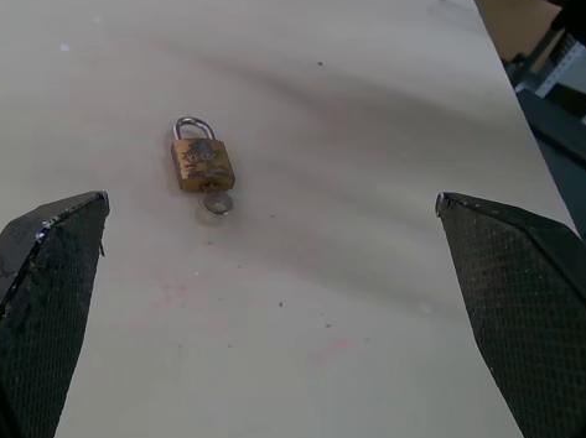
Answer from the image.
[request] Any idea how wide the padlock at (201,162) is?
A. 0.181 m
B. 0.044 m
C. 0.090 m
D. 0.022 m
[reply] D. 0.022 m
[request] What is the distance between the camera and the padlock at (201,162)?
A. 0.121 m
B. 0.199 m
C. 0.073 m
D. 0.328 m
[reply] B. 0.199 m
